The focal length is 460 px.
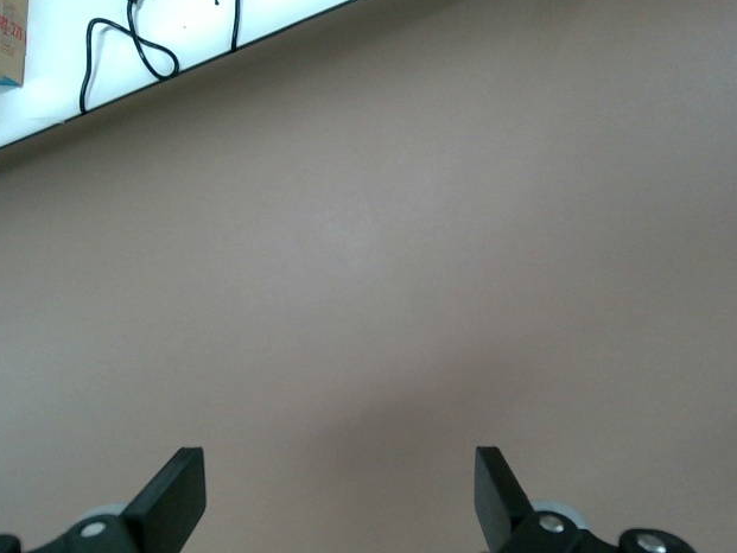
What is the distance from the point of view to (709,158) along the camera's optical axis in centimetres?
56.7

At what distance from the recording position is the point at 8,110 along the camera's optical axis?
2.015ft

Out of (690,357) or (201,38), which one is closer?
(690,357)

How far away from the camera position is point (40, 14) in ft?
2.019

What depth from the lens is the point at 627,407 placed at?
0.567 m

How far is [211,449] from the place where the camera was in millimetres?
593

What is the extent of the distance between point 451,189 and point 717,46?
1.218 ft

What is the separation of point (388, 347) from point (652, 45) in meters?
0.502

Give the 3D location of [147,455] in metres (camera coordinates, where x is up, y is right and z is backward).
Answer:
(-0.235, -0.290, -0.597)

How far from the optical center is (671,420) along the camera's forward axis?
0.564m

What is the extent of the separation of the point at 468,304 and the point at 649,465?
0.991 ft

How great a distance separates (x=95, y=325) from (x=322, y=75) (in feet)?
1.449

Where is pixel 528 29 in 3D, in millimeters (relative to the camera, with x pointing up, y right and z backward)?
(313, 203, -580)

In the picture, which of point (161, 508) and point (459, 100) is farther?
point (459, 100)

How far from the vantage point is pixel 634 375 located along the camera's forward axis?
0.567 metres

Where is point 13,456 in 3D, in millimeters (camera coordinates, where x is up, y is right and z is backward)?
(-239, -472, -606)

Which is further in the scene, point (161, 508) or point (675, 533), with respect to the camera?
point (675, 533)

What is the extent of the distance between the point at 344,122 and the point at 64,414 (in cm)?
53.2

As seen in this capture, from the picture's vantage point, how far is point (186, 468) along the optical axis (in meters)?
0.136

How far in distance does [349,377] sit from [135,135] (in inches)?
16.62

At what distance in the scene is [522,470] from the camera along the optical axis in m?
0.572
